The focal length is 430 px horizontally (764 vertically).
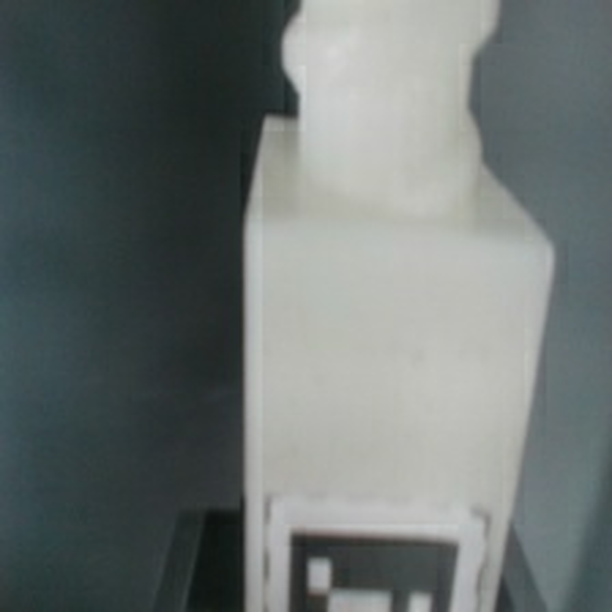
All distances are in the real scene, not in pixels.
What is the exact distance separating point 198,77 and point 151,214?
20mm

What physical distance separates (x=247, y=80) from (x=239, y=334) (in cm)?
3.4

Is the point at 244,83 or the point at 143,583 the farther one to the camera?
the point at 143,583

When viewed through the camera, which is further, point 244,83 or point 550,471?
point 550,471

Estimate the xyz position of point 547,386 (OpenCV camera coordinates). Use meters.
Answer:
(0.062, 0.013, 0.113)

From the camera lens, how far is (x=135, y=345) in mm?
104

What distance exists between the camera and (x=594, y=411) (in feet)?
0.380

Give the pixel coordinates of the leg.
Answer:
(383, 329)

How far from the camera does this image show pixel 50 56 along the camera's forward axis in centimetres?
8.7

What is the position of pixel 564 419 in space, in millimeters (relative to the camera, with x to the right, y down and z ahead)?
(68, 18, 116)

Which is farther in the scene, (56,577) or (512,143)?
(56,577)

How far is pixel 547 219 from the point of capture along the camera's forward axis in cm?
10.2

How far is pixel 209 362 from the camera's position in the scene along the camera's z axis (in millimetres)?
106

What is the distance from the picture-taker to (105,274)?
99 millimetres

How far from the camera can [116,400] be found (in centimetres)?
10.7

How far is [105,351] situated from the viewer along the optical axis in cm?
10.3

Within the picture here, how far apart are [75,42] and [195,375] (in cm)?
4.8

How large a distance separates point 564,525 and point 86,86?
138 millimetres
